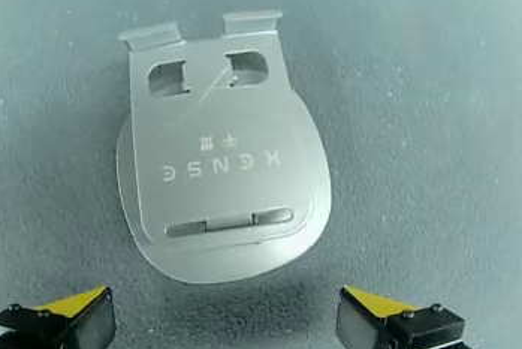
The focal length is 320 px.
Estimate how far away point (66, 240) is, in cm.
12.7
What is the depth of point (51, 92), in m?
0.134
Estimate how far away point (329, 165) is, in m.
0.129
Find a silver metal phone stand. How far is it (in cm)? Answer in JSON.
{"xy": [219, 167], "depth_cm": 10.7}
